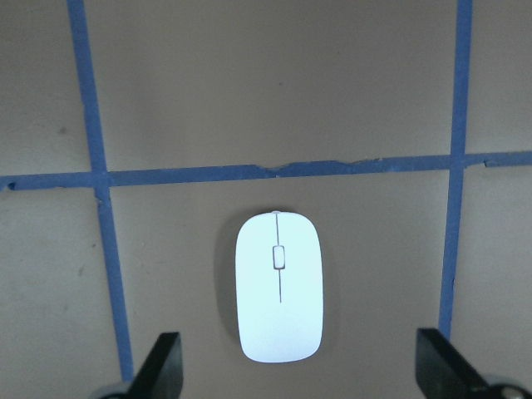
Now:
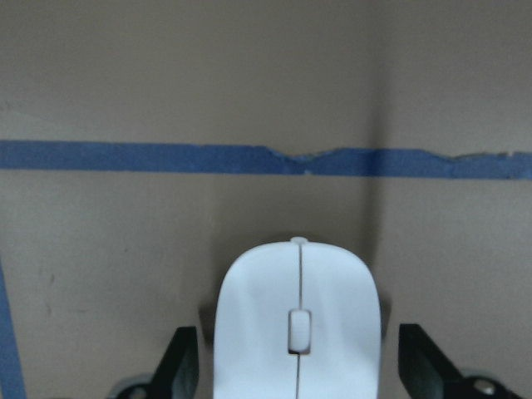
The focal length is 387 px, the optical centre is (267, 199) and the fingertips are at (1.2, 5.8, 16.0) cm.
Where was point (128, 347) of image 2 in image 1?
[186, 281]
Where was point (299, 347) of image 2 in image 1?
[279, 265]
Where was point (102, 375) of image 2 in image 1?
[172, 300]
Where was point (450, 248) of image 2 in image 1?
[354, 212]
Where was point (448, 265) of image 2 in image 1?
[354, 221]
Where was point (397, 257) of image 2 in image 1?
[328, 218]
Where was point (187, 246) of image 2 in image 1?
[216, 220]
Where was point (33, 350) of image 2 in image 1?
[133, 290]
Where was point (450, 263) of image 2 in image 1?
[355, 221]
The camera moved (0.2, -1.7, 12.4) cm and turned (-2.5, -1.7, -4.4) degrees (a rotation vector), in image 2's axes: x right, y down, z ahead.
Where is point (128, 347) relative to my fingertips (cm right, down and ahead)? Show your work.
In image 1: (186, 281)
Lens distortion: small
Corrected for the turn = (186, 281) rotated by (2.5, 1.7, 4.4) degrees = (193, 257)
Shift in y = 257 - 347 = -90 px
Pixels from centre = 257 - 199 = 58 px
Depth = (focal length · move down - pixels from centre · move ahead) / shift = (387 · (-1.7) - 58 · 12.4) / (-90) = (-657.9 - 719.2) / (-90) = -1377.1 / (-90) = 15.3 cm
Right of the camera = (x - centre x) · depth / focal length = (128 - 267) · 15.3 / 387 = -5.5 cm
Down from the camera = (y - centre y) · depth / focal length = (347 - 199) · 15.3 / 387 = 5.9 cm
From the fingertips = (right, down, depth) - fingertips = (-5.5, 5.9, 15.3) - (1.2, 5.8, 16.0) = (-6.7, 0.1, -0.7) cm
Would closing now pinch that exact spot? no
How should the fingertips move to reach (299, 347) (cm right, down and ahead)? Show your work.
In image 1: (279, 265)
Lens distortion: small
Corrected for the turn = (279, 265) rotated by (2.5, 1.7, 4.4) degrees = (286, 249)
Shift in y = 249 - 347 = -98 px
Pixels from centre = 249 - 199 = 50 px
Depth = (focal length · move down - pixels from centre · move ahead) / shift = (387 · (-1.7) - 50 · 12.4) / (-98) = (-657.9 - 620) / (-98) = -1277.9 / (-98) = 13.0 cm
Right of the camera = (x - centre x) · depth / focal length = (299 - 267) · 13.0 / 387 = 1.1 cm
Down from the camera = (y - centre y) · depth / focal length = (347 - 199) · 13.0 / 387 = 5.0 cm
From the fingertips = (right, down, depth) - fingertips = (1.1, 5.0, 13.0) - (1.2, 5.8, 16.0) = (-0.1, -0.8, -3.0) cm
Would closing now pinch that exact spot? maybe
